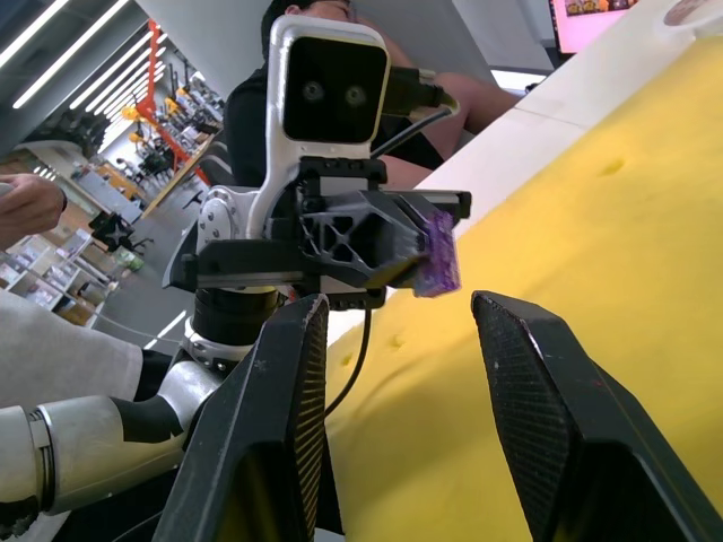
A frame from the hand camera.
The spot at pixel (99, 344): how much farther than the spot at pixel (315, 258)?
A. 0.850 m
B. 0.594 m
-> B
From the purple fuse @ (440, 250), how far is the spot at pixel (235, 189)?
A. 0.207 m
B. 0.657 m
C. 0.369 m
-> A
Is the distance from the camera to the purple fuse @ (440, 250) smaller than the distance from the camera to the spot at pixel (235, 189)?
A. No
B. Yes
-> B
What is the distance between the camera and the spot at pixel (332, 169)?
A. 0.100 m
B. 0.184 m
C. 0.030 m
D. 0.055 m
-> B
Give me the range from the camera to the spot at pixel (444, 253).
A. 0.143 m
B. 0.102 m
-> B
